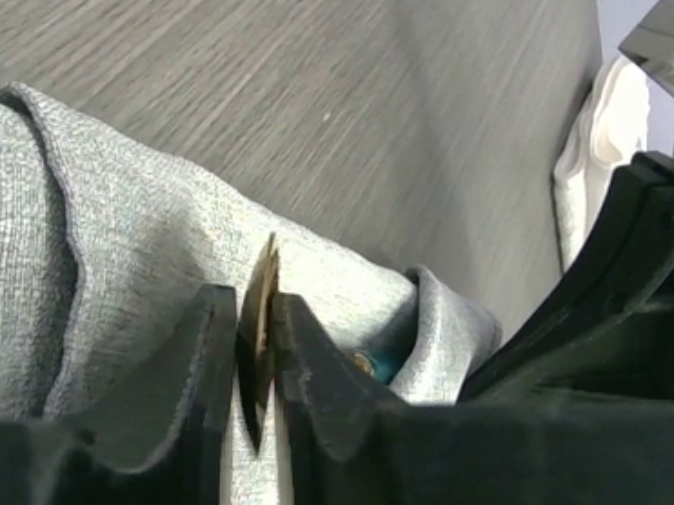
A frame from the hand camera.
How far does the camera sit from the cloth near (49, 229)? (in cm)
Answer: 10.9cm
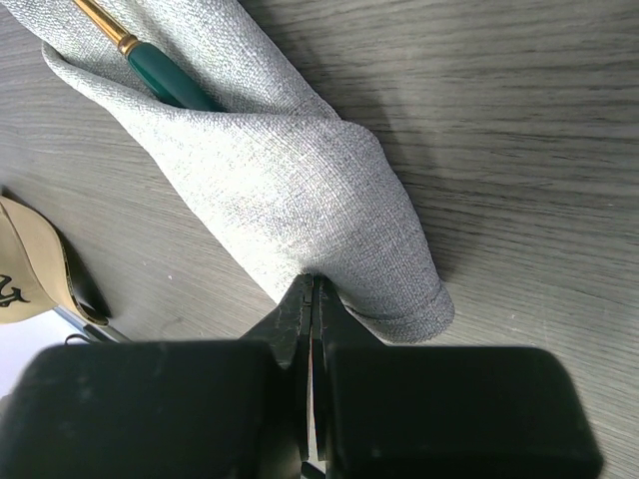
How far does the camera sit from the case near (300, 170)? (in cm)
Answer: 11.3cm
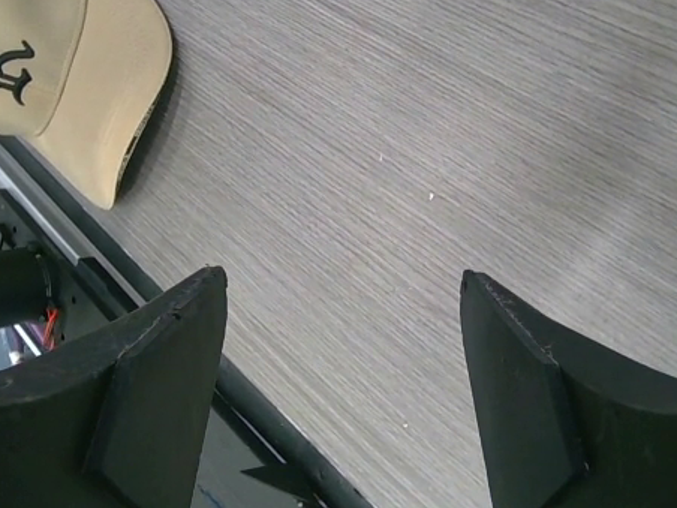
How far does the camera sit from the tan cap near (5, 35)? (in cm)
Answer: 37.1cm
